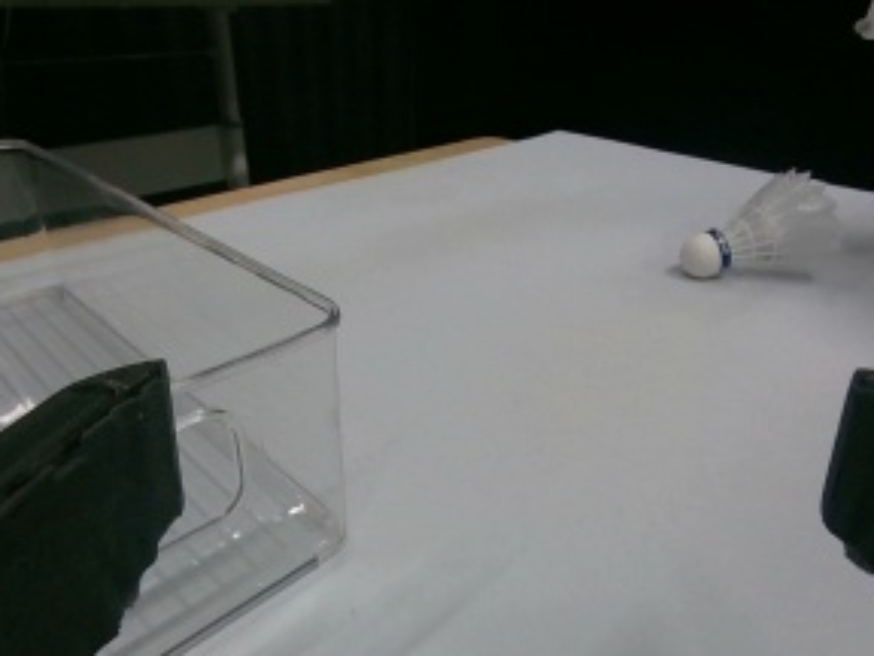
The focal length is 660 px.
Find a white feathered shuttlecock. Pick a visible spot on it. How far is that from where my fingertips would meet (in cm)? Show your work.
Where the fingertips would meet: pixel (496, 408), depth ≈ 11.4 cm
White feathered shuttlecock: pixel (787, 226), depth ≈ 37.7 cm
Ahead = object depth − fingertip depth = 37.7 − 11.4 = 26.3 cm
Right of the fingertips ≈ 19.0 cm
Down from the fingertips ≈ -8.7 cm
Distance = √(ahead² + right² + down²) = √(26.3² + 19.0² + (-8.7)²) = 33.6 cm
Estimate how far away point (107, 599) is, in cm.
7.5
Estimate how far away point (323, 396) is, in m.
0.165
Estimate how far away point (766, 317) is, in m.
0.346
